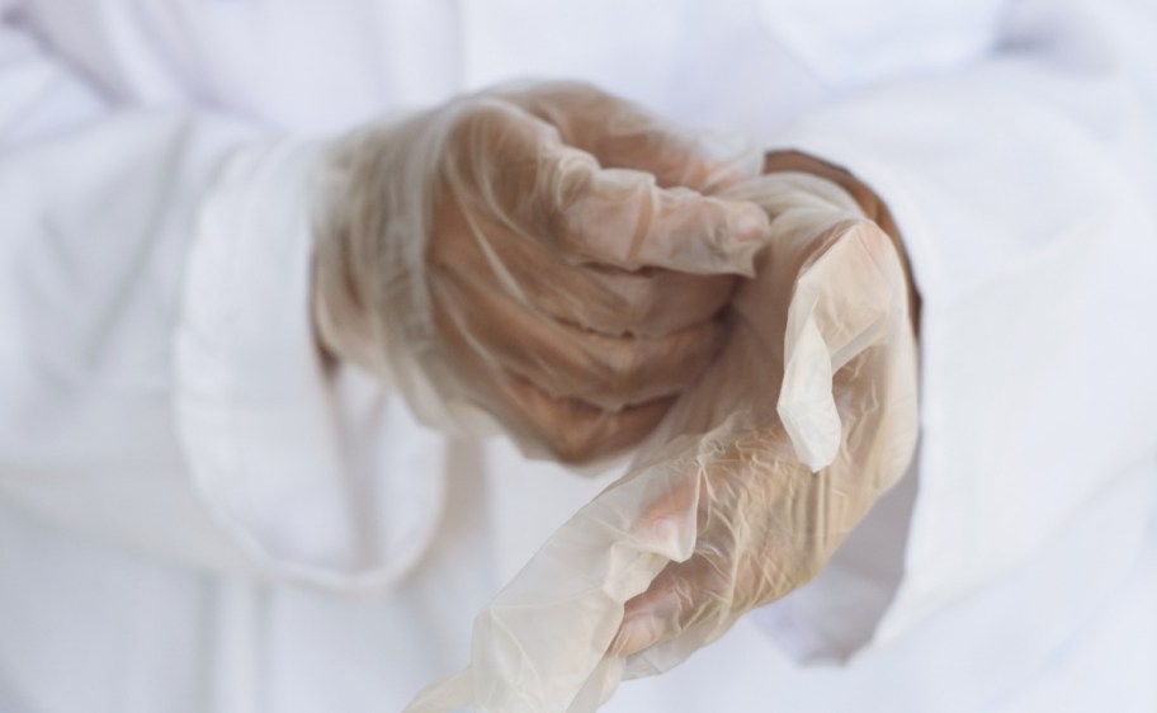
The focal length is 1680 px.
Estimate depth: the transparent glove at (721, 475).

44.2 centimetres

